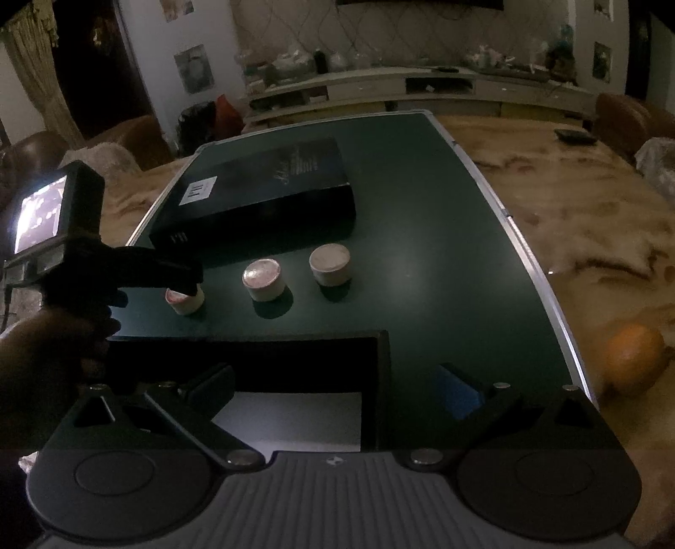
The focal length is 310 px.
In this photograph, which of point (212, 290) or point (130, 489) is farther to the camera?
point (212, 290)

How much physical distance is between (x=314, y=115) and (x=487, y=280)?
1.74 meters

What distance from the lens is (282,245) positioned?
0.36m

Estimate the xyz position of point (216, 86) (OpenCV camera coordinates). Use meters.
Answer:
(-0.785, -1.357, 1.671)

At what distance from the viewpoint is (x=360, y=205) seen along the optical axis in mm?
396

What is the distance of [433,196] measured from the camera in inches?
15.28

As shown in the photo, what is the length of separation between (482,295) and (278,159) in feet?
1.07

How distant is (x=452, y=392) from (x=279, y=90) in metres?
1.91

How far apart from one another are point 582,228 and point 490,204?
0.486 ft

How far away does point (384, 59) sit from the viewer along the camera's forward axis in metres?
1.58

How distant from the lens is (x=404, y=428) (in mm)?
210

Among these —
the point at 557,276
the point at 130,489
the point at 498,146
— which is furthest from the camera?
the point at 498,146

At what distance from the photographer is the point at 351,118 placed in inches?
25.05

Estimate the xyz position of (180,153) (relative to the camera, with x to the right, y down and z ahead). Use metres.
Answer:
(-1.055, -0.939, 1.832)

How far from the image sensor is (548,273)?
0.29 metres

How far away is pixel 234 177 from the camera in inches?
16.16

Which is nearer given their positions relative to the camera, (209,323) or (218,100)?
(209,323)

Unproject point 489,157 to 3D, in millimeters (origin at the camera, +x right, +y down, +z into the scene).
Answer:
(273, -235, 474)

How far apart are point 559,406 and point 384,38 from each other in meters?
2.14

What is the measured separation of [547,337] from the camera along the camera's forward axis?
0.758 feet

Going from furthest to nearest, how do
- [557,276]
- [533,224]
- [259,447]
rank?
[533,224] > [557,276] > [259,447]

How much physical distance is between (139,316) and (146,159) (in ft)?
4.25

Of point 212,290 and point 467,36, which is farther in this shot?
point 467,36
